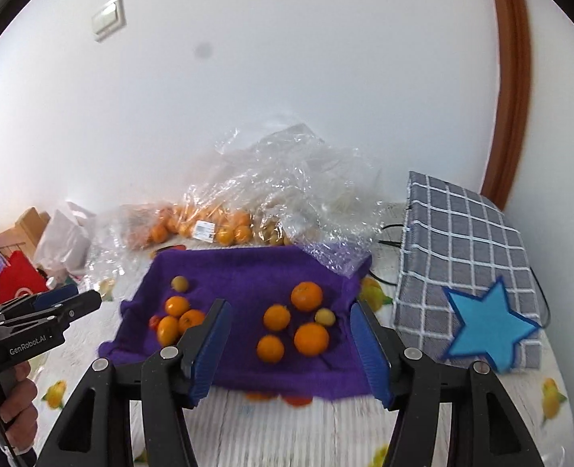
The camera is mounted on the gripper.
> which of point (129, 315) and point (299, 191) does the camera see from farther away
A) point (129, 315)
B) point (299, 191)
B) point (299, 191)
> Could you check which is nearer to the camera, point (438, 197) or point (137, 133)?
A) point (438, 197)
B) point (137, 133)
A) point (438, 197)
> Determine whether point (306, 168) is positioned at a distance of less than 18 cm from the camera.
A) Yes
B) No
B) No
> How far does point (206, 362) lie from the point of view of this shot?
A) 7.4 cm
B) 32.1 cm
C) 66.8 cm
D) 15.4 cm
A) 7.4 cm
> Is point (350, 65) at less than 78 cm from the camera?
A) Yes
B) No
A) Yes
